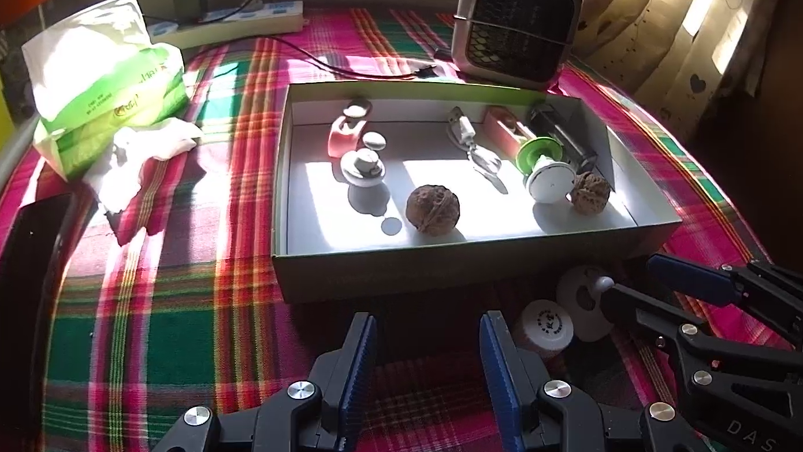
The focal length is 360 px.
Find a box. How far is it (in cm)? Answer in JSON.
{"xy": [341, 240], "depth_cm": 18.1}
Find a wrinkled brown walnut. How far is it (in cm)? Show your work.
Location: (431, 209)
Opposite edges: (405, 210), (459, 210)
Size in pixels = 459 - 405 = 54 px
Physical size ≈ 2.8 cm
Depth = focal length × physical size / size in pixels = 360 × 2.8 / 54 = 18.7 cm
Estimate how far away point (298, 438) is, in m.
0.064
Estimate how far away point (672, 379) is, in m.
0.157
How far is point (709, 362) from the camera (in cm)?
9.4
